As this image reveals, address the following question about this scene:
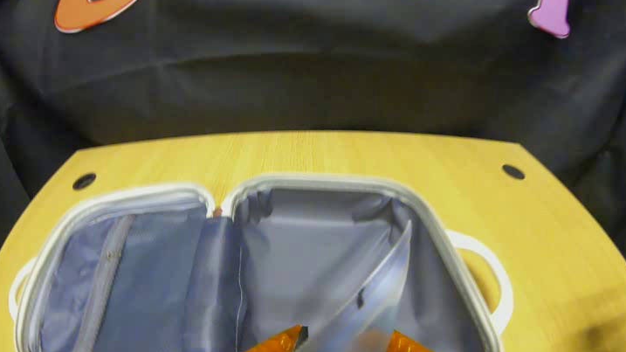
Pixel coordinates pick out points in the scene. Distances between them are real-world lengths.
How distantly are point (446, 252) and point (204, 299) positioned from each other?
195 mm

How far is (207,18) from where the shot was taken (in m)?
0.374

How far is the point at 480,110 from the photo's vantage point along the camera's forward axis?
1.647 ft

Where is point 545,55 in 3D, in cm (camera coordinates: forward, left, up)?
(38.9, -48.5, 33.1)

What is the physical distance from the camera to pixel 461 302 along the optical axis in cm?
16.6

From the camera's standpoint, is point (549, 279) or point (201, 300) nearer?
point (201, 300)

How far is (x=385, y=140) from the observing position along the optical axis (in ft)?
1.718

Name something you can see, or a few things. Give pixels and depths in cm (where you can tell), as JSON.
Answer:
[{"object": "open suitcase", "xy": [135, 304], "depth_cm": 18.1}, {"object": "wooden table", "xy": [573, 242], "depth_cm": 28.2}, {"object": "white handle", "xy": [505, 291]}]

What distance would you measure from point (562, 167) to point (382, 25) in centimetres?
65.8

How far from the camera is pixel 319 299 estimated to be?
0.728 feet

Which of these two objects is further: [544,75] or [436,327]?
[544,75]

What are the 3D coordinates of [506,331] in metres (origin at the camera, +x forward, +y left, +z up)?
(0.185, -0.193, -0.172)

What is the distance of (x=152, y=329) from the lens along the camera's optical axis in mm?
164

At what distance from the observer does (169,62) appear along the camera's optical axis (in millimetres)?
414

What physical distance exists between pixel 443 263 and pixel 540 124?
1.914ft

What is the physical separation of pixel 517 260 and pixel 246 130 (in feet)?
1.676

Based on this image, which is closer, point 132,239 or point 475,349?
point 475,349

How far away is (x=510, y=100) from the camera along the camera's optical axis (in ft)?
1.572
